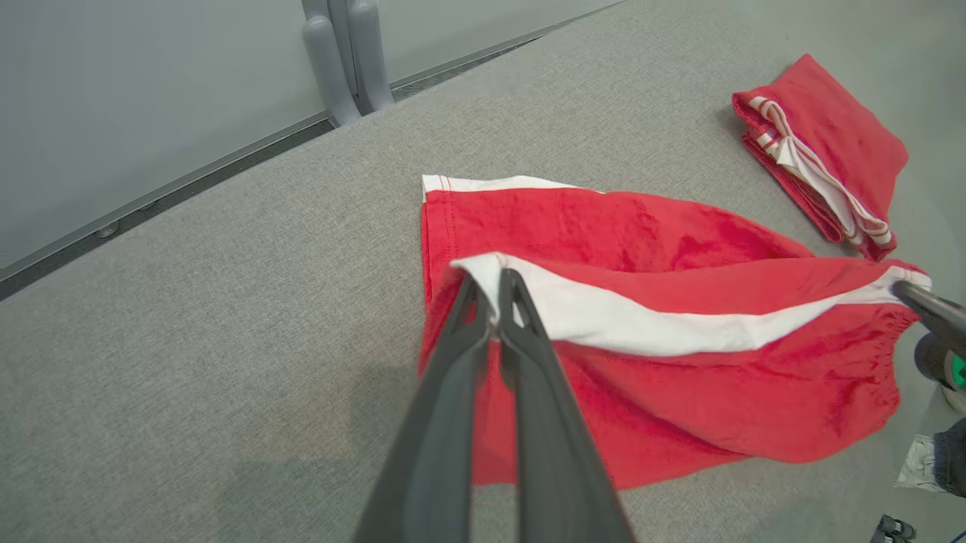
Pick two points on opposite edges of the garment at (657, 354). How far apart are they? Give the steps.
Actual size ≈ 19.0 cm
Edges: (638, 485), (680, 201)
Size in the image = √((680 - 638)² + (485 - 201)²) = 287 px
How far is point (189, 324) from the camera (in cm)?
18.9
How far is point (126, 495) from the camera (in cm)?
15.6
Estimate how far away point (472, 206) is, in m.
0.252
